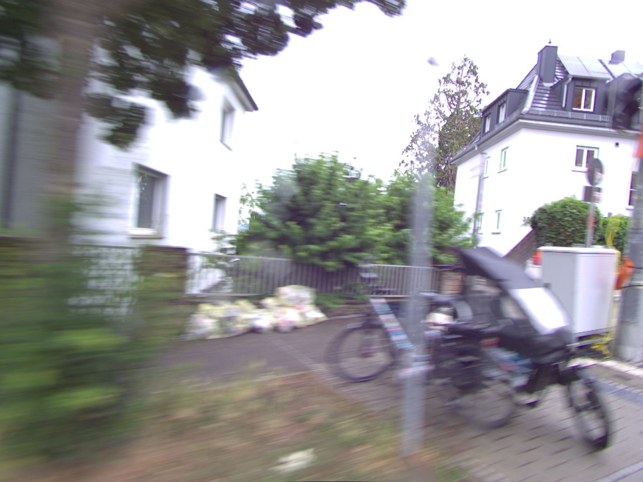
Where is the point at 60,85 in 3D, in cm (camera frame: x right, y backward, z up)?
(-135, -210, 77)

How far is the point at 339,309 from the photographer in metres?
7.01

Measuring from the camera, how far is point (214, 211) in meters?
14.2

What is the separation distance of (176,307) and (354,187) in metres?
3.88

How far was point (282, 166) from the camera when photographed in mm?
7644

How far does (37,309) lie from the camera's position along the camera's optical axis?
5.04 m

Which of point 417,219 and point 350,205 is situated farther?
point 350,205

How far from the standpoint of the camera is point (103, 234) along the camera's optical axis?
6.86ft

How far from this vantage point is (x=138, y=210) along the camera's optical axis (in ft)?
29.6

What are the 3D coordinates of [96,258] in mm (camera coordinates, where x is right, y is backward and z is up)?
(-1103, -1984, -86)

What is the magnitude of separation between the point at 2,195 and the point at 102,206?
17.3ft

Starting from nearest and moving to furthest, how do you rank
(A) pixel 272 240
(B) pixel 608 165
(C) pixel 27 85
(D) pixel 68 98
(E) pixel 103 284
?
1. (E) pixel 103 284
2. (D) pixel 68 98
3. (C) pixel 27 85
4. (A) pixel 272 240
5. (B) pixel 608 165

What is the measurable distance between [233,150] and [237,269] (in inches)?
337

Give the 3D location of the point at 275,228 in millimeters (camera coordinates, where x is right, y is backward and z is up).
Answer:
(-844, -7362, 224)

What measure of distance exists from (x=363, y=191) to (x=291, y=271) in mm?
1830

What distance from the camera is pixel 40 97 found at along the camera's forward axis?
2082 millimetres

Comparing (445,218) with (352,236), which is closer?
(352,236)

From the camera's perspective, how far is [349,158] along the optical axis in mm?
7676

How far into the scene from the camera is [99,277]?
212 centimetres

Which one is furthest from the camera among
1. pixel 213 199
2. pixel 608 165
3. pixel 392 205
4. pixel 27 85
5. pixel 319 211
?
pixel 608 165

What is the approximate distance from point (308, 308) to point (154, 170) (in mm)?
5021

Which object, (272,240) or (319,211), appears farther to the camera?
(272,240)

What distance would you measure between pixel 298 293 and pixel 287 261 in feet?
1.99
